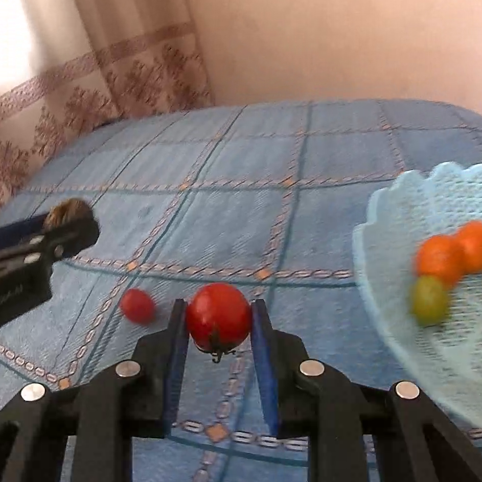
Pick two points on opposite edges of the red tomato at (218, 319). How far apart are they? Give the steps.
Actual size ≈ 2.6 cm
Opposite edges: (197, 291), (238, 345)
Size in the image = sqrt((238 - 197)^2 + (345 - 291)^2) = 68 px
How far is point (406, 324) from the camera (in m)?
0.153
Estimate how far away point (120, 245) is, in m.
0.318
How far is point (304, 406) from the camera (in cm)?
6.8
